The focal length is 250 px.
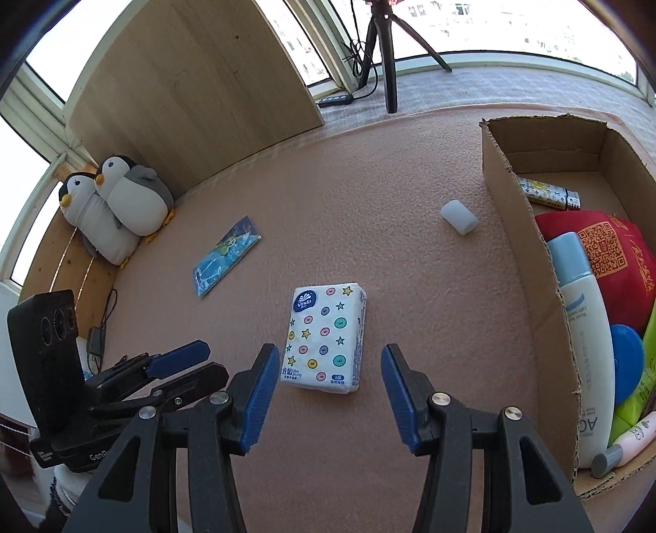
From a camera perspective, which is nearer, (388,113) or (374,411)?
(374,411)

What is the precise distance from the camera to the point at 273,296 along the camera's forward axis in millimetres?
241

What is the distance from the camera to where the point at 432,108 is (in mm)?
271

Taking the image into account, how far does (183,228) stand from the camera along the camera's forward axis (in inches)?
15.90

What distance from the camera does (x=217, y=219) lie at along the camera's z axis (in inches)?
13.96

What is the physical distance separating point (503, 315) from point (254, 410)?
0.167 m

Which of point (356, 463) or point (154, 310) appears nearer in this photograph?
point (356, 463)

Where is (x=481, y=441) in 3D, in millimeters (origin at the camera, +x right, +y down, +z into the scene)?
(51, 53, 62)

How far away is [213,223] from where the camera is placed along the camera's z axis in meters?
0.355

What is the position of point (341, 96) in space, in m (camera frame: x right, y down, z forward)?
(0.022, -0.336, 0.362)

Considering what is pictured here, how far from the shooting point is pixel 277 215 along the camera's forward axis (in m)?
0.291

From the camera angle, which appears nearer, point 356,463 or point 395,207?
point 356,463

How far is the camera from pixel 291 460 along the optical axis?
167 mm

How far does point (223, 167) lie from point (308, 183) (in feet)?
0.834

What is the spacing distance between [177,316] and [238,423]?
0.296 m

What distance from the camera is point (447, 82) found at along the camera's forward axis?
11.32 inches

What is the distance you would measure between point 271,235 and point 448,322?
207mm

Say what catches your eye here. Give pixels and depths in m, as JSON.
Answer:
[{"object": "small white cylinder", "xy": [458, 216], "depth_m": 0.182}, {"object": "pink felt mat", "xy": [369, 172], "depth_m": 0.257}, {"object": "open cardboard box", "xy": [529, 263], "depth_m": 0.124}, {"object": "blue flat packet", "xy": [226, 255], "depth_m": 0.292}, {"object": "tissue pack", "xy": [326, 338], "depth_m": 0.168}]
